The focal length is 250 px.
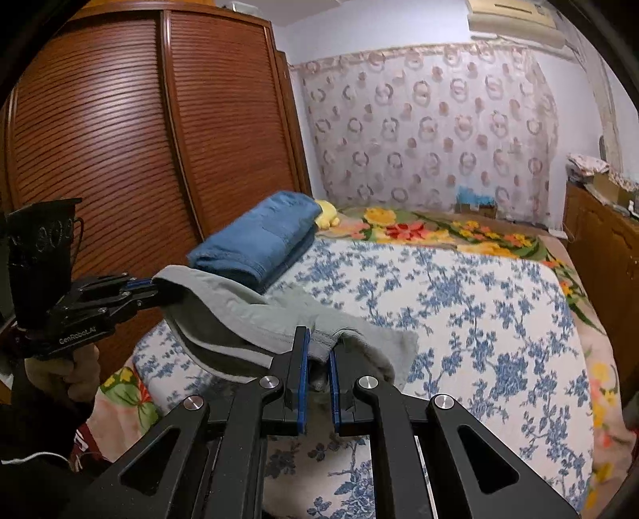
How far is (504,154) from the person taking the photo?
4.507 ft

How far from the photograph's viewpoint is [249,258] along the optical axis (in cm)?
40.8

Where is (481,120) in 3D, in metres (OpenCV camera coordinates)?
(1.280, -1.189, 1.345)

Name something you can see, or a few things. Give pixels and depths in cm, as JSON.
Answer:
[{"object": "flowered bed", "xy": [479, 304], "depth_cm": 31.3}]

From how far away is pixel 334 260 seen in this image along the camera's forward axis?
0.492 meters

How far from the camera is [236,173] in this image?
103.4cm

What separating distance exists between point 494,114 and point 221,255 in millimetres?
2118

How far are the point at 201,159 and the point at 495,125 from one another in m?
2.017

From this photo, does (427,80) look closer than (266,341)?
No

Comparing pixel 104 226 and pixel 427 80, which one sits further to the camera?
pixel 427 80

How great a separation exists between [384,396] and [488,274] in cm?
40.8

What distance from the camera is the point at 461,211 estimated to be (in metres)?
1.591

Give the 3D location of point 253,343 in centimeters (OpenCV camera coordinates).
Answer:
(-3.8, 4.1, 14.3)

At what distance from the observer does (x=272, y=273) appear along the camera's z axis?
0.440 meters

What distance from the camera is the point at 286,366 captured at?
0.090 metres

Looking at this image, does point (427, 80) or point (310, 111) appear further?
point (310, 111)

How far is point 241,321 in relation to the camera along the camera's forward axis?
5.86 inches

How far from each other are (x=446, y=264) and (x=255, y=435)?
1.459 feet
